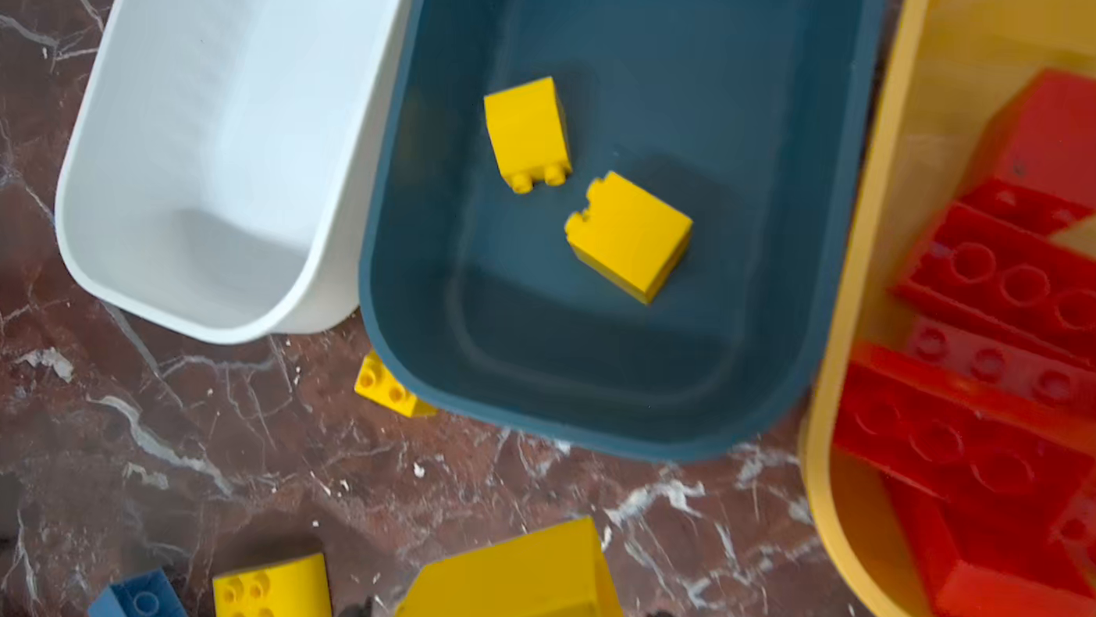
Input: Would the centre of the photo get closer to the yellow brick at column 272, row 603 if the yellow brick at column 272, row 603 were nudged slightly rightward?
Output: Yes
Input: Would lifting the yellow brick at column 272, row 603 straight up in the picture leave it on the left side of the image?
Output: Yes
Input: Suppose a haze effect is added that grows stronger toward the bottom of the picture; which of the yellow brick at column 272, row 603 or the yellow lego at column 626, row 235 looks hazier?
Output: The yellow brick
